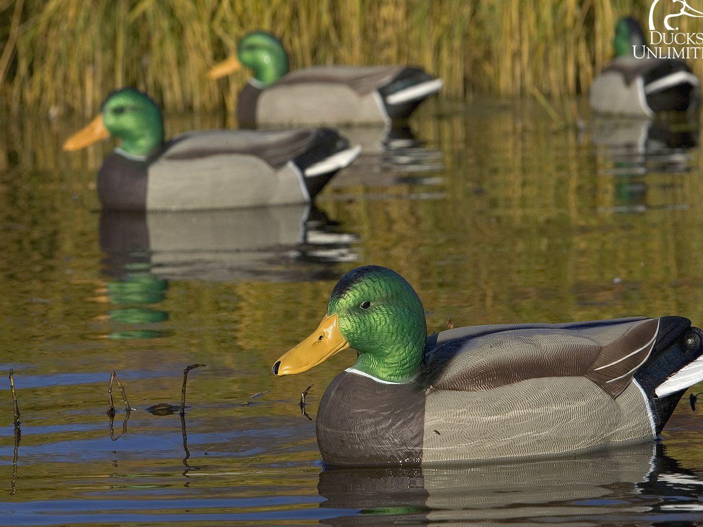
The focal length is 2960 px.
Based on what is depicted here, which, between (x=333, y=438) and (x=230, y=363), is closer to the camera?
(x=333, y=438)

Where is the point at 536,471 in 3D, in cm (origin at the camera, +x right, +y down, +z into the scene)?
(63, 70, 1000)

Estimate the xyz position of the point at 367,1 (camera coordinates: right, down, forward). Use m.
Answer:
(0.19, -3.14, 35.53)

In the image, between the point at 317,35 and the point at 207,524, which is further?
the point at 317,35

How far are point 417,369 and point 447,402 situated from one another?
0.21 m

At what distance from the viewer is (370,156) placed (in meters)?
29.9

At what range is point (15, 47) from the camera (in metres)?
37.1

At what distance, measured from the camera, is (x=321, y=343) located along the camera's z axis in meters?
10.2

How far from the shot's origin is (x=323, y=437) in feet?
33.8

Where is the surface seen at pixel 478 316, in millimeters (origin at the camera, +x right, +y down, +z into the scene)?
(634, 262, 14749)

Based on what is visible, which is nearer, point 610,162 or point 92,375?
point 92,375

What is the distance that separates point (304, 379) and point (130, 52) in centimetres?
2342

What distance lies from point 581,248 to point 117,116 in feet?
19.7

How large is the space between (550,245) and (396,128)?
1665cm

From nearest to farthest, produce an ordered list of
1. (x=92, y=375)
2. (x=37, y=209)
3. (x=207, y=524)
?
(x=207, y=524) < (x=92, y=375) < (x=37, y=209)

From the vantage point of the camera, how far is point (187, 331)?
47.9ft

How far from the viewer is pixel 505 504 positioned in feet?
30.5

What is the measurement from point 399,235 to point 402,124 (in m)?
16.3

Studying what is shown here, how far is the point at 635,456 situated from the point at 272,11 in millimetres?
25667

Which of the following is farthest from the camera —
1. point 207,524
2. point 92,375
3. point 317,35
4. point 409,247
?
point 317,35

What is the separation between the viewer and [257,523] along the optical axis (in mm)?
9056

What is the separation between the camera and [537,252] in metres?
18.5

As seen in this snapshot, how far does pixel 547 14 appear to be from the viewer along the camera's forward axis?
3490cm
